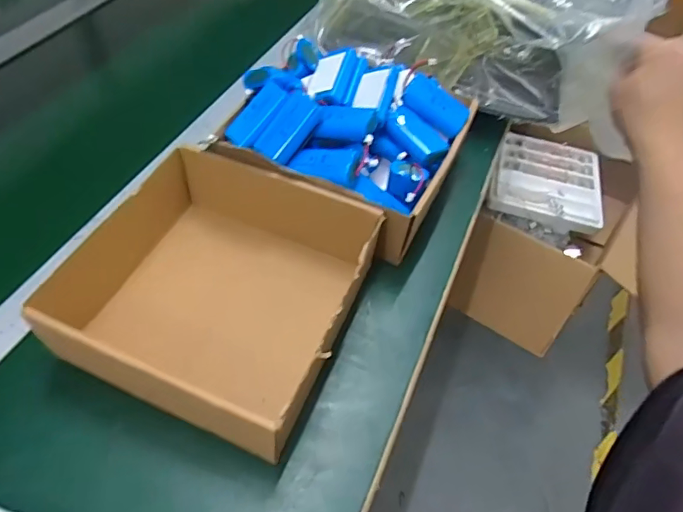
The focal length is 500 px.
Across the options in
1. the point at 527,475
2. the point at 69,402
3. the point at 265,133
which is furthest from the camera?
the point at 527,475

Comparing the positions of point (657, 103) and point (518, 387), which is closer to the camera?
point (657, 103)

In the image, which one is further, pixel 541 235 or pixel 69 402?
pixel 541 235

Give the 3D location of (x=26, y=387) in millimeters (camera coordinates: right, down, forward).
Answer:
(-237, 99, 367)

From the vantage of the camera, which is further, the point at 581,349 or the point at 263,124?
the point at 581,349

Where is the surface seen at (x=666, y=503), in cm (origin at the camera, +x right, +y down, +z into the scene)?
(16.7, 12.8, 26.9)

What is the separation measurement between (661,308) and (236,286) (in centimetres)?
32.5

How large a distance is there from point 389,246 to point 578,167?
0.95m

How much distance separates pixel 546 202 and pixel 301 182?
0.84 metres

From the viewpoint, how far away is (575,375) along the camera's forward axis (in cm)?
115.7

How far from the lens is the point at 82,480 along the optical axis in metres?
0.34

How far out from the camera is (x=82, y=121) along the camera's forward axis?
0.90 m

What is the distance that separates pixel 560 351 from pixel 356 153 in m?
0.93

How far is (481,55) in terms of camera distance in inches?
23.01

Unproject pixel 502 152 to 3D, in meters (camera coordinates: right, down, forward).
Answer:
(0.393, -0.254, 1.257)

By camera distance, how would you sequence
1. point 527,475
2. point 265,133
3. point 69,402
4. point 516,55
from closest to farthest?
point 69,402
point 265,133
point 516,55
point 527,475

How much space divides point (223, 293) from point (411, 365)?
17.2 cm

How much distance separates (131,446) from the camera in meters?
0.35

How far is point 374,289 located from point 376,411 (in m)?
0.11

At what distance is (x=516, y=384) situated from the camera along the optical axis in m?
1.19

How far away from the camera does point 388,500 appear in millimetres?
996

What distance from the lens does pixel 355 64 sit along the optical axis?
1.666 feet

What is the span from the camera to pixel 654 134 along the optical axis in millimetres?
479
